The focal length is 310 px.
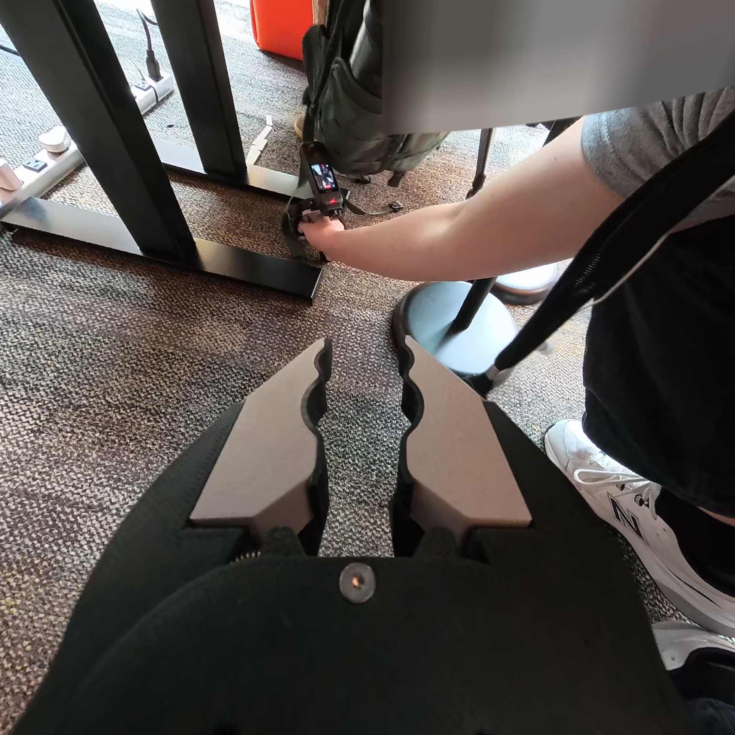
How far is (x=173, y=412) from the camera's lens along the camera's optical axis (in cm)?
45.5

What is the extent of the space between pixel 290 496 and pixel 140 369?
0.531 m

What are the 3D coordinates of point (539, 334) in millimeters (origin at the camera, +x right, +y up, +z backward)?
(137, 26, -245)

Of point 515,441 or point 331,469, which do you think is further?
point 331,469

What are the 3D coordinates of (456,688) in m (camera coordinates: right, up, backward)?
(0.011, -0.042, -0.040)

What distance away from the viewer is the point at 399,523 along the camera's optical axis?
41.6 centimetres

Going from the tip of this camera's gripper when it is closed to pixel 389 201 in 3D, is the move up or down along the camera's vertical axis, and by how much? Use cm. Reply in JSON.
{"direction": "up", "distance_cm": 39.8}

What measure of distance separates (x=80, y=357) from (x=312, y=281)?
38.2cm

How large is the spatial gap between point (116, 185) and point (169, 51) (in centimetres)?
27.1

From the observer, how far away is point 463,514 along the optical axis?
2.50 inches

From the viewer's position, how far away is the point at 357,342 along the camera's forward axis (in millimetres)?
557

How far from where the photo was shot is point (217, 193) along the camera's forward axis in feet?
2.273

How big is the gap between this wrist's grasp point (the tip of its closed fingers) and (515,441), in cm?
8.9

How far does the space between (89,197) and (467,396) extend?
0.881 metres

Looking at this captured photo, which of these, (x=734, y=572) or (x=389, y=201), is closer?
(x=734, y=572)

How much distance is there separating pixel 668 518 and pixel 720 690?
0.158 meters

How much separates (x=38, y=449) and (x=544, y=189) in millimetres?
649

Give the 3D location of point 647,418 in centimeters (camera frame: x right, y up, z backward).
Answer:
(26.3, -4.8, -28.9)

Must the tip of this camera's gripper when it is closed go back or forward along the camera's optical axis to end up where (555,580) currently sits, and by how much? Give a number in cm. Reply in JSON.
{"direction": "back", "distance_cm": 9.9}

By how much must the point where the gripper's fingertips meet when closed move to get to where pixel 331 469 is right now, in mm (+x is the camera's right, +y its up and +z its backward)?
(-51, -162, -295)

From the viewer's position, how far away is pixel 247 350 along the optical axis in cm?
51.9

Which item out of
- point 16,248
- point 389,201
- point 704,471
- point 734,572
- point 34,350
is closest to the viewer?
point 704,471

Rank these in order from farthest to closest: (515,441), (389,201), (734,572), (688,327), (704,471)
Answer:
(389,201)
(734,572)
(704,471)
(688,327)
(515,441)

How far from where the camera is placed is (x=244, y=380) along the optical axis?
49.3 centimetres

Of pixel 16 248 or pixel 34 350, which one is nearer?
pixel 34 350

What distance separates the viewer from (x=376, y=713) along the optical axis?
38 mm

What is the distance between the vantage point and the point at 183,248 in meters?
0.548
